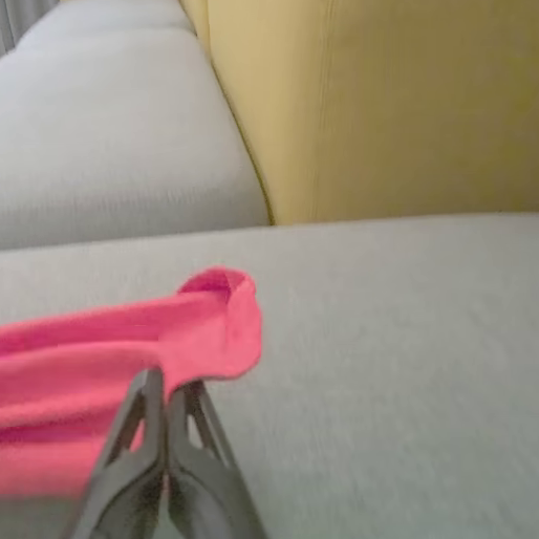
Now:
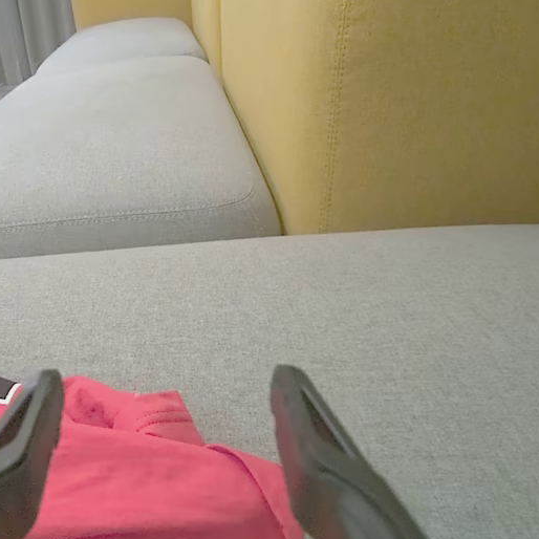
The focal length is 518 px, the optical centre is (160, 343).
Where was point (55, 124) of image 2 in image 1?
[31, 103]
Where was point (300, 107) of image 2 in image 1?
[287, 87]
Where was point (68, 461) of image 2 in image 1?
hidden
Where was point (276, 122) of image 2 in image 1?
[263, 101]
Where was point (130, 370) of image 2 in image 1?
hidden
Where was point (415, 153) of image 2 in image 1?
[409, 137]
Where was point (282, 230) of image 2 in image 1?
[269, 216]
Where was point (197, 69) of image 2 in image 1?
[183, 43]
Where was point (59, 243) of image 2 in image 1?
[34, 234]
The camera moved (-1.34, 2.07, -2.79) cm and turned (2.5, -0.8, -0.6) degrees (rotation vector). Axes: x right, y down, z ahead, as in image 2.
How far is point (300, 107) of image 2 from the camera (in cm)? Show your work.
Match in image 1: (287, 87)
Lens distortion: small
Without the rotation = (287, 87) rotated by (-2.5, 0.8, 0.6) degrees = (295, 115)
Parallax in y = 115 - 107 = 8 px, too small to triangulate
Estimated depth ~ 57.8 cm
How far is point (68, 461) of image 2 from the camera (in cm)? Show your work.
Match in image 1: hidden, so can't triangulate
Estimated depth ~ 20.5 cm
